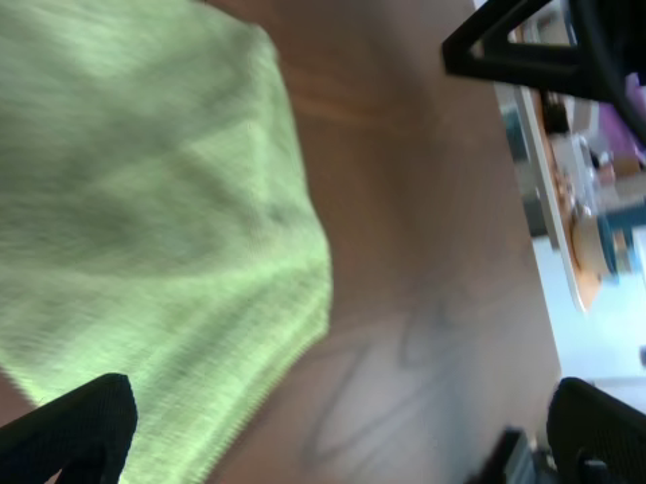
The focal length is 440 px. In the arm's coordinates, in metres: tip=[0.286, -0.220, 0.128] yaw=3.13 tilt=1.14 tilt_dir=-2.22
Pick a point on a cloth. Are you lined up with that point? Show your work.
Cloth: at (105, 202)
Spot straight below the gripper: (57, 398)
Gap right in the image ≈ 0.002 m
Gap up in the image ≈ 0.087 m
Image right, in the arm's axes = (cos(yaw), sin(yaw)) = (cos(3.13), sin(3.13)) = (-1.000, 0.012)
Image up, in the arm's axes = (-sin(yaw), cos(yaw)) = (-0.012, -1.000)
Move = gap right · image right + gap up · image up = 0.002 · (-1.000, 0.012) + 0.087 · (-0.012, -1.000) = (-0.003, -0.087) m
Goal = tip + move = (0.286, -0.220) + (-0.003, -0.087) = (0.283, -0.307) m
Distance to move = √((-0.003)² + (-0.087)²) = 0.087 m
Lined up (within 0.02 m)? 0.087 ≥ 0.02, so no
